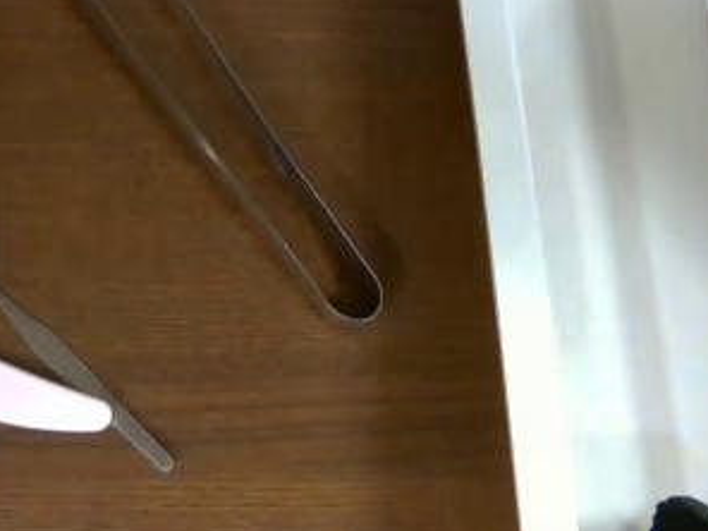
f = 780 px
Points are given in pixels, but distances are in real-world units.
line length the spot at (376, 230) to the spot at (223, 443): 0.101 m
line length the spot at (367, 39) to the spot at (293, 424): 0.161 m
line length the spot at (611, 223) to the spot at (520, 223): 0.073 m
distance camera to the spot at (367, 39): 0.328 m
